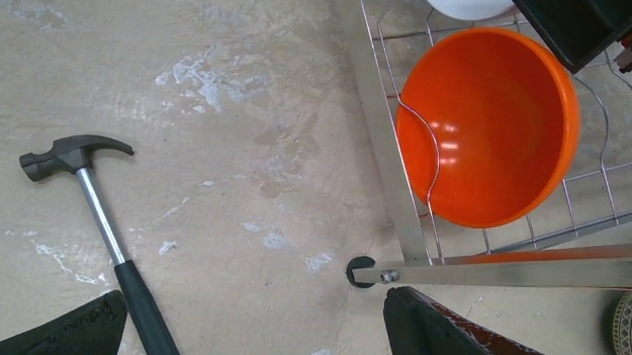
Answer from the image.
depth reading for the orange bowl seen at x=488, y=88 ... 25 centimeters.
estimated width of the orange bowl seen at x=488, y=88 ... 11 centimeters.
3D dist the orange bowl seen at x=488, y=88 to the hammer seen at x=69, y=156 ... 26 centimeters.
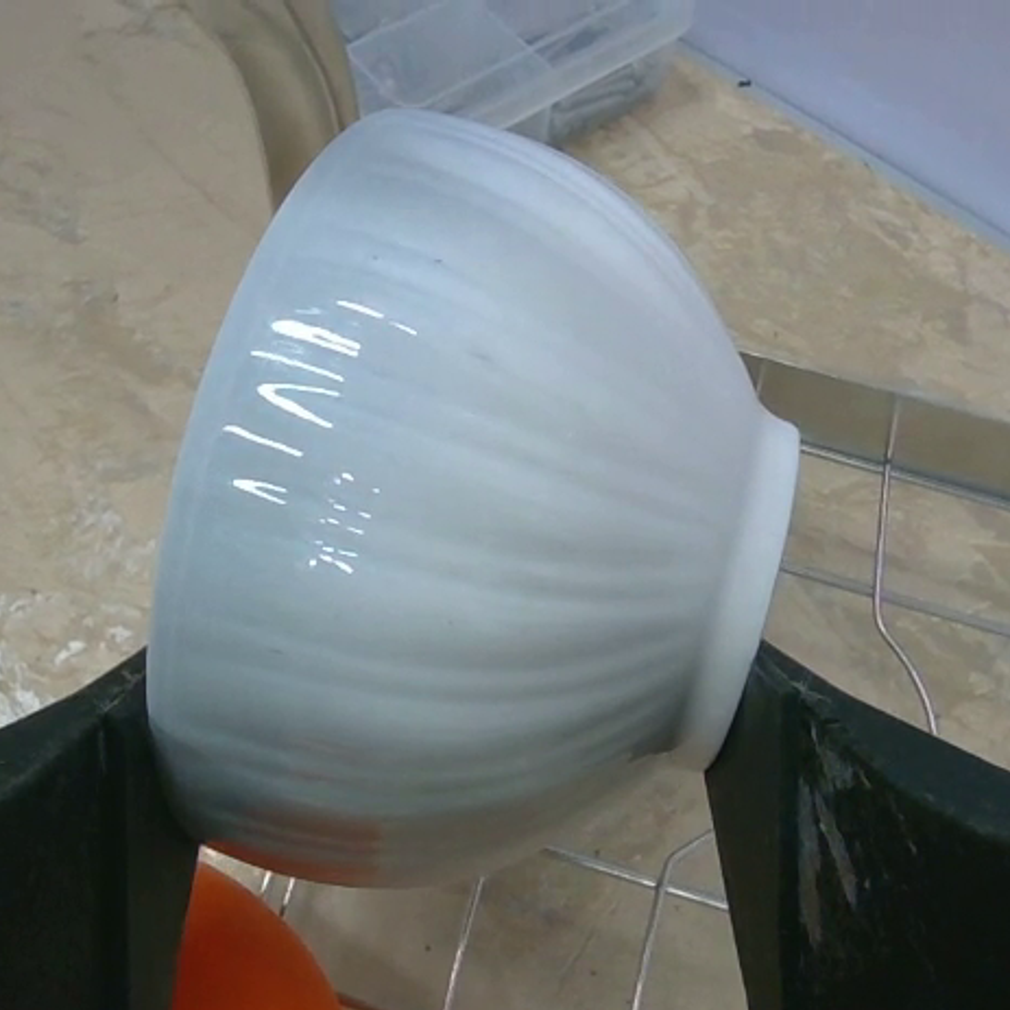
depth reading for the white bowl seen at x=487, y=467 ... 10 centimeters.
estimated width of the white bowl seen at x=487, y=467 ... 7 centimeters.
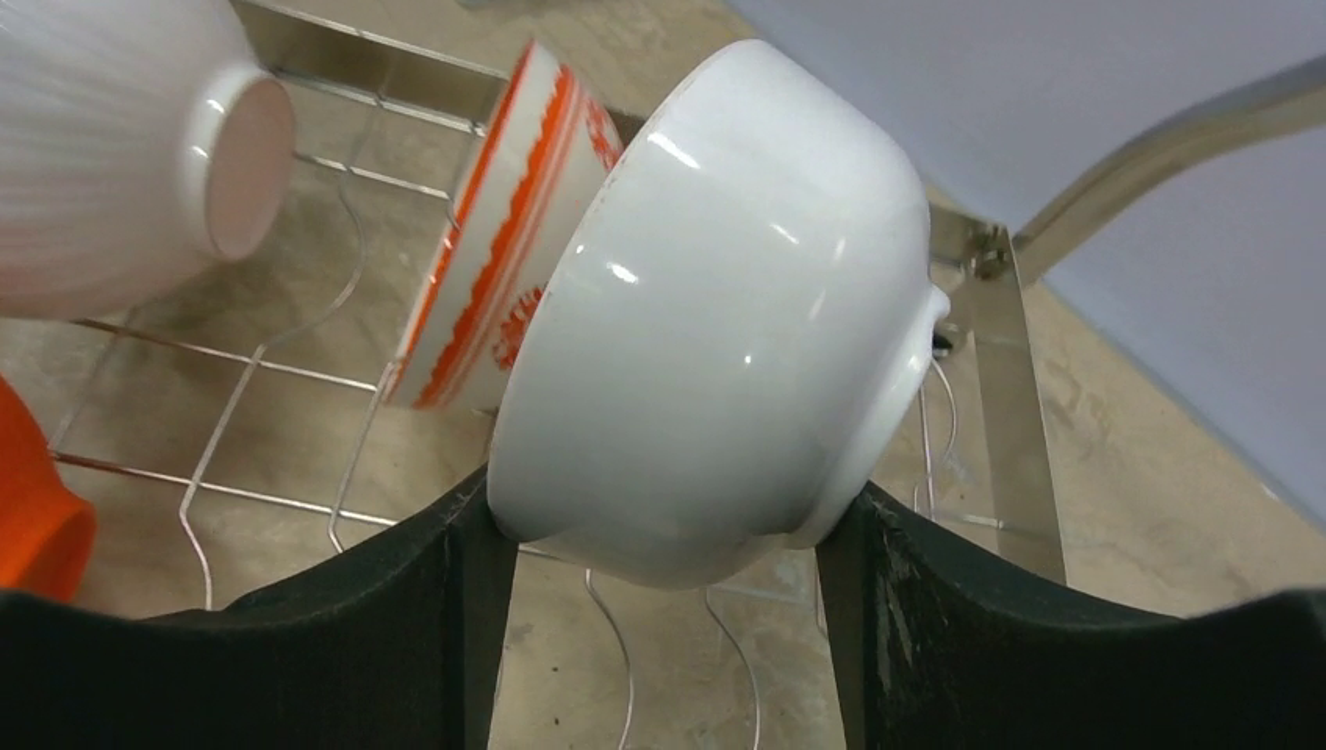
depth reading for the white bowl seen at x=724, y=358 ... 9 centimeters.
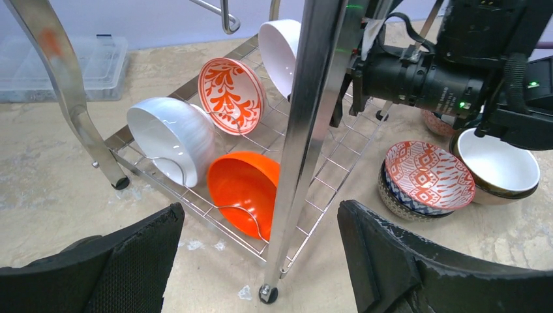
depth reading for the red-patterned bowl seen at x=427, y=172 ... 42 centimeters.
